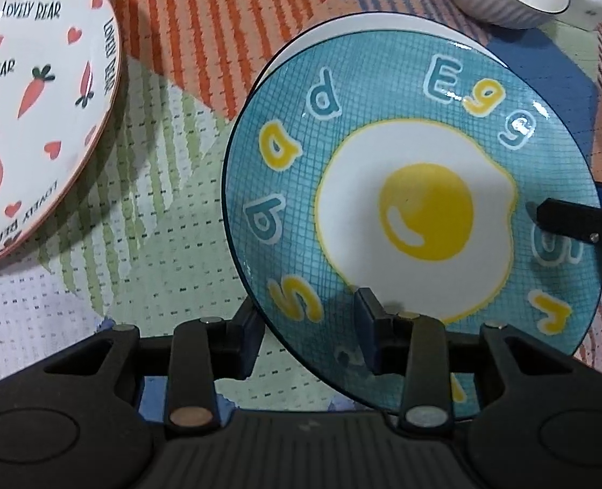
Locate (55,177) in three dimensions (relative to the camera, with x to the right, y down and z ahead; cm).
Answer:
(-12.2, -3.1, 17.0)

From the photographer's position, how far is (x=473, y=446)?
5.4cm

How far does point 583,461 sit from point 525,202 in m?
0.177

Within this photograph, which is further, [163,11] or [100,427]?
[163,11]

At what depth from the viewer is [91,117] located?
0.565 feet

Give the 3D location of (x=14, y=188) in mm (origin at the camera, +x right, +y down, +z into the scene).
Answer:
(-153, -26, 173)

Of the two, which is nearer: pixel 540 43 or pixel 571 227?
pixel 571 227

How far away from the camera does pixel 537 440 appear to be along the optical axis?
0.051 m

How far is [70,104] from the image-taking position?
0.184 metres

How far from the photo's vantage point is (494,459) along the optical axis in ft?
0.164

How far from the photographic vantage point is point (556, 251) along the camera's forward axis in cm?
17.8

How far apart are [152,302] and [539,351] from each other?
0.167 metres

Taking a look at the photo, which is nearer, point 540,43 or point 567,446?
point 567,446

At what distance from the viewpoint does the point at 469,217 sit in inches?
7.54

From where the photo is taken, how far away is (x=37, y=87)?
0.599ft

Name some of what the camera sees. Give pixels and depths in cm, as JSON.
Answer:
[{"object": "blue fried-egg plate", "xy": [415, 219], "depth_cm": 18.8}]

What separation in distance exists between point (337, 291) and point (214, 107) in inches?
4.75

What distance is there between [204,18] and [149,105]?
0.070 metres
